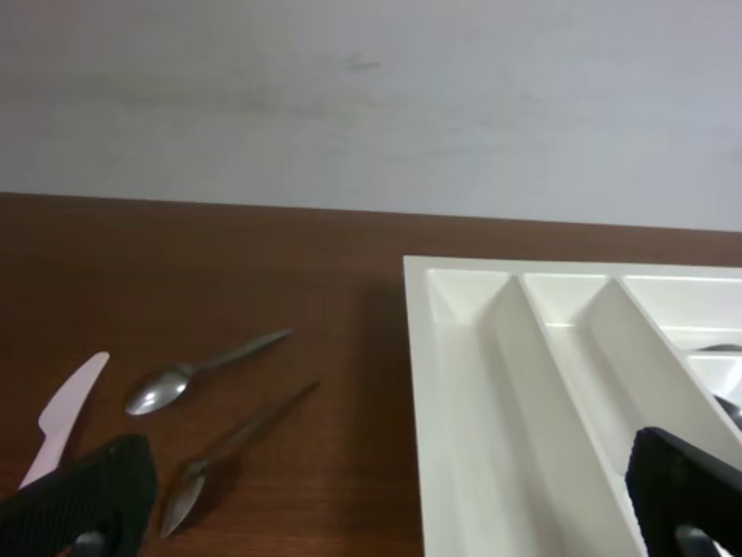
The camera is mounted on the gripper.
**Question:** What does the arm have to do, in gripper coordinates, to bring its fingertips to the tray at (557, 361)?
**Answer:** right: 10.4cm; down: 11.6cm; forward: 19.5cm

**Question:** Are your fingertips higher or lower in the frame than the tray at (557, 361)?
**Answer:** lower

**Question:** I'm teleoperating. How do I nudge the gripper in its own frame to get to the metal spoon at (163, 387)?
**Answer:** left: 15.1cm; down: 13.4cm; forward: 19.0cm

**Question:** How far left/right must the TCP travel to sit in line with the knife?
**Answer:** left: 21.3cm

